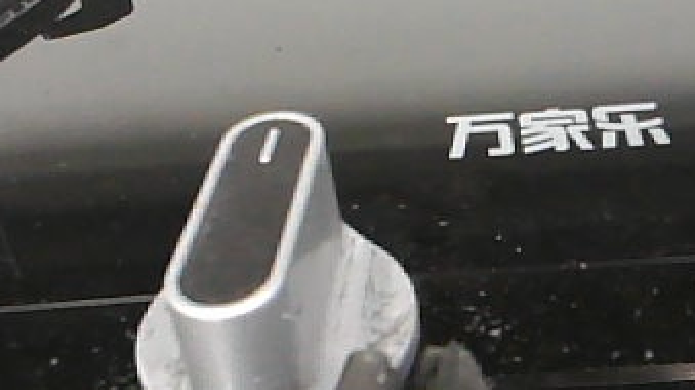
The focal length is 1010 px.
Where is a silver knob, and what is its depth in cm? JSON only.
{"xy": [267, 280], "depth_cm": 13.5}
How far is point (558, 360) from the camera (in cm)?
17.0
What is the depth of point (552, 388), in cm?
16.6
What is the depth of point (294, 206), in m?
0.147
